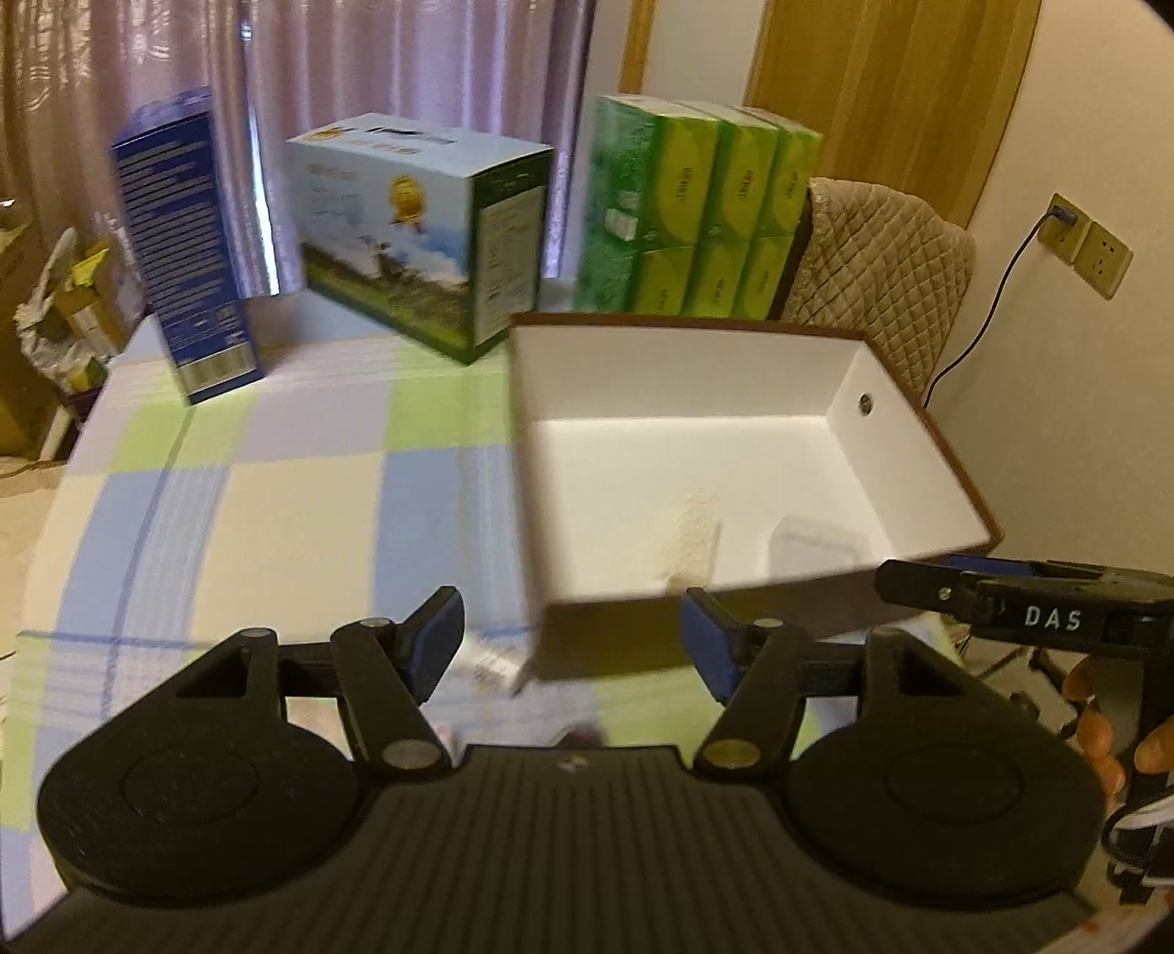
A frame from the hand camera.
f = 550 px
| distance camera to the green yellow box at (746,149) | 17.4 inches. |
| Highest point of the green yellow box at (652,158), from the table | 10.4 inches. |
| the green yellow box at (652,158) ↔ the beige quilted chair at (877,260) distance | 18.1 inches. |
